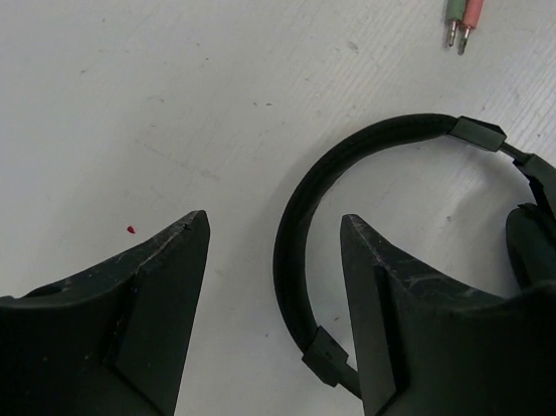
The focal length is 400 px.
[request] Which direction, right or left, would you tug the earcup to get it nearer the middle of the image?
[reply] Left.
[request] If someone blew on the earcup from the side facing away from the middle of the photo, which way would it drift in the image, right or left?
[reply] Left.
